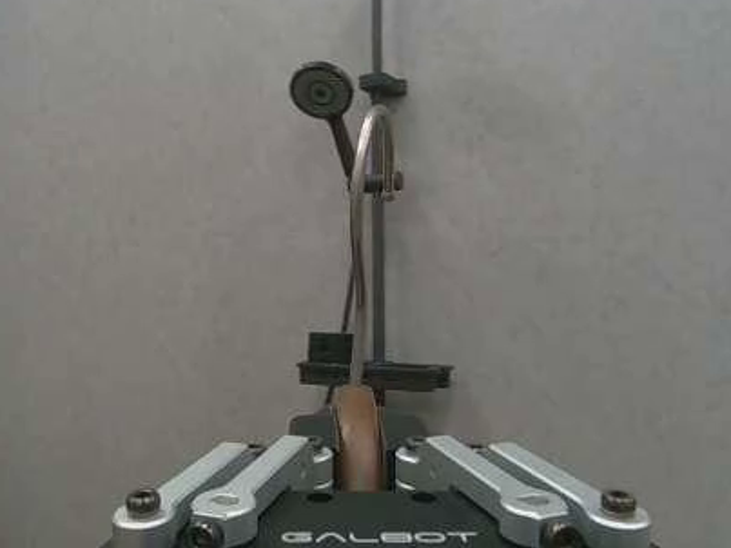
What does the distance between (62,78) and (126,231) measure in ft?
1.605

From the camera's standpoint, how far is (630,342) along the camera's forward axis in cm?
119.8

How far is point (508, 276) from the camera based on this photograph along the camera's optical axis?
129.2 centimetres

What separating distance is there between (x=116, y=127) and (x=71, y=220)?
27.7cm

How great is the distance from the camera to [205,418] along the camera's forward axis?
5.222ft

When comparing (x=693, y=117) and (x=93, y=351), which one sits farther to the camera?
(x=93, y=351)

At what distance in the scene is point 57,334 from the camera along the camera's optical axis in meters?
1.828

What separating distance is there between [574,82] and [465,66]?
0.203 metres

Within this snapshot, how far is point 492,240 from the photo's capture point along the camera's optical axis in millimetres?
1306

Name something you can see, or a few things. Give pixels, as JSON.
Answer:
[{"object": "metal hook", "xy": [358, 211]}, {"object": "wooden hanger", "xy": [360, 441]}]

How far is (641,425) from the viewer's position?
1188mm

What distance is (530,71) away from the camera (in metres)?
1.280

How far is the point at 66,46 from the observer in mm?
1843

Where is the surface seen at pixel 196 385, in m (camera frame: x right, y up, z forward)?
(-0.385, -0.255, 1.606)

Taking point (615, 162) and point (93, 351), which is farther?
point (93, 351)

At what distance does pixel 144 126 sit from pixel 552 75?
0.972m

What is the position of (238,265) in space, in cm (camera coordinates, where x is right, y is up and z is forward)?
(-28.1, 1.8, 156.1)
